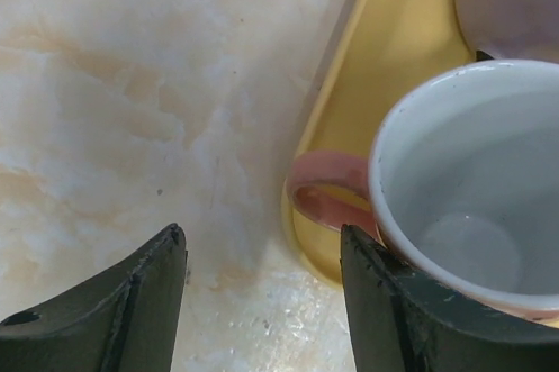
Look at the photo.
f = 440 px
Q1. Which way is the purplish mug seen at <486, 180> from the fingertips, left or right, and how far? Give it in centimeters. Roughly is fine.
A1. 8 centimeters to the right.

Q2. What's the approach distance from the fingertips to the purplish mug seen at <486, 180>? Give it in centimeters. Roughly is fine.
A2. 2 centimeters more.

